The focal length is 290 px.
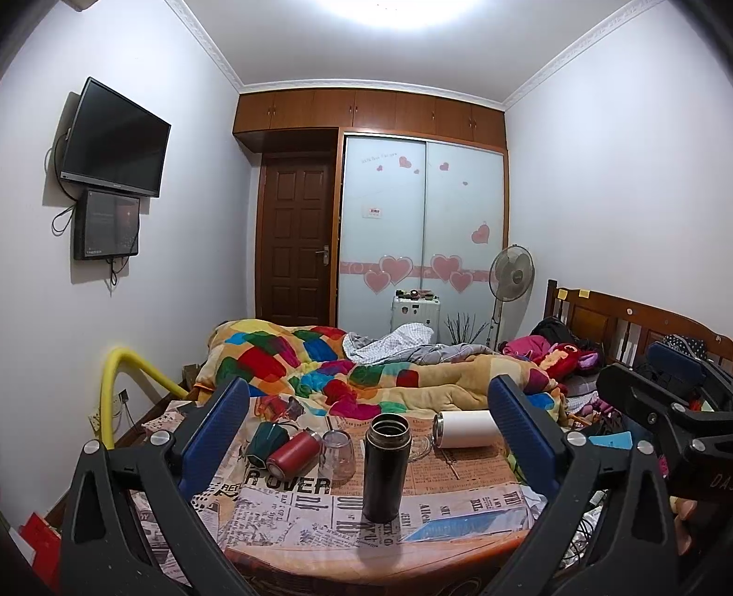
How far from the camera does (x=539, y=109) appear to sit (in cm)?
158.8

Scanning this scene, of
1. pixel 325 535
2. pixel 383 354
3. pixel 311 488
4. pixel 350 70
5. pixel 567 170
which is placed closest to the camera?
pixel 325 535

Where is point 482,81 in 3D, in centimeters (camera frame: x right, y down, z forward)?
(100.1, -186.1, 179.5)

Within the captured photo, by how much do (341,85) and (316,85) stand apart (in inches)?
9.25

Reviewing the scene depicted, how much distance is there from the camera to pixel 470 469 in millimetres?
483

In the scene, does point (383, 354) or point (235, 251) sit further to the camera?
point (235, 251)

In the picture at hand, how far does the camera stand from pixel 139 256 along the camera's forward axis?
1180mm

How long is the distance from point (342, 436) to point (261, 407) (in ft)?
1.27

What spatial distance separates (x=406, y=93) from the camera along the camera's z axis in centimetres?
211.4

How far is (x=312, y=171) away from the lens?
283.7 cm

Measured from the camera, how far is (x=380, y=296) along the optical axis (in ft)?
8.10

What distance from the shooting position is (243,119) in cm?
210.1

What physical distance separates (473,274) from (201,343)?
237.6 cm

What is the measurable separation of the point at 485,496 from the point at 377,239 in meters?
2.17

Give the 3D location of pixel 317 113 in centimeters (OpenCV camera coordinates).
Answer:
(-43.9, -162.4, 212.8)

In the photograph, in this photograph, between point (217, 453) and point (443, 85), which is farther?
point (443, 85)

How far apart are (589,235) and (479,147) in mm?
1416

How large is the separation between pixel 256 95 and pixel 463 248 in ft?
7.96

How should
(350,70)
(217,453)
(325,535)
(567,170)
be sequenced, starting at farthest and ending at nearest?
(350,70) > (567,170) > (325,535) > (217,453)

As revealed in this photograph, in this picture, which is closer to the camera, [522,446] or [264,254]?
[522,446]

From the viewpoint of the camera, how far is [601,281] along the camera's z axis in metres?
1.20

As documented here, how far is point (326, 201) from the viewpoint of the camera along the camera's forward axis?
288.7cm

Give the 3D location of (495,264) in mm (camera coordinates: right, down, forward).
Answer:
(919, -241, 1898)
